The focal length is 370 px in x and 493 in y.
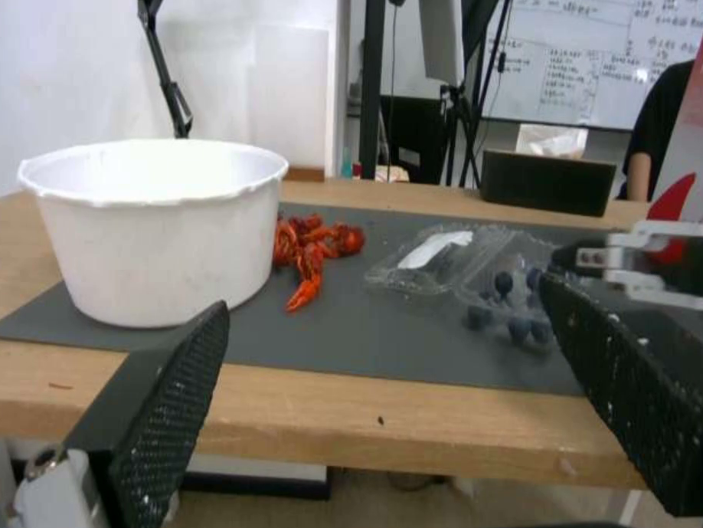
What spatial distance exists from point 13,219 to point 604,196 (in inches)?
37.82

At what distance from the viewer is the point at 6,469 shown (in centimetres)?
103.6

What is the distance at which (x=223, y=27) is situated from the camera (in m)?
0.77

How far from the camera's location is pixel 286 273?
1.339 feet

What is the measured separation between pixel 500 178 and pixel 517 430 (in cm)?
56.8

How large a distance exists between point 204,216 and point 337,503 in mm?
1021

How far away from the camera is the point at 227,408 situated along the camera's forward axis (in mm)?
242

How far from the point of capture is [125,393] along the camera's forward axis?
7.6 cm

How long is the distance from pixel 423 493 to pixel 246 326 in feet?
3.40

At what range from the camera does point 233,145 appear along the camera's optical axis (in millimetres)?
457

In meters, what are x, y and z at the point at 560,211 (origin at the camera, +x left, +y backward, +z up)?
(-0.409, -0.726, 0.076)

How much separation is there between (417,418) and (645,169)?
1951 mm

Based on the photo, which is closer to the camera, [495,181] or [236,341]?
[236,341]

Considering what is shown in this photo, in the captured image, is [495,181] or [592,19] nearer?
[495,181]

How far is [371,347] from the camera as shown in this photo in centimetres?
30.9

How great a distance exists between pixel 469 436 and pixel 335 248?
25.5cm

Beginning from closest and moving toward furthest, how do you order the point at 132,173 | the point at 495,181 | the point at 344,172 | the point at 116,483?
1. the point at 116,483
2. the point at 132,173
3. the point at 495,181
4. the point at 344,172

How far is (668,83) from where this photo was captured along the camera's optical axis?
5.327 ft

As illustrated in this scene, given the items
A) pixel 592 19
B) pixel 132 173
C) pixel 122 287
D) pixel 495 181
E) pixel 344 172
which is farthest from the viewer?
pixel 592 19

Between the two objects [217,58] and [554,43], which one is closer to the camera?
[217,58]

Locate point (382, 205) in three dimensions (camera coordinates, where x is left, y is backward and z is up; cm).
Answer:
(-5.6, -67.1, 7.8)

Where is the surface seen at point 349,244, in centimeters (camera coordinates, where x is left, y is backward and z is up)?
(0.2, -45.7, 1.8)

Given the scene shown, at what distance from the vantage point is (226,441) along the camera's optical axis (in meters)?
0.24
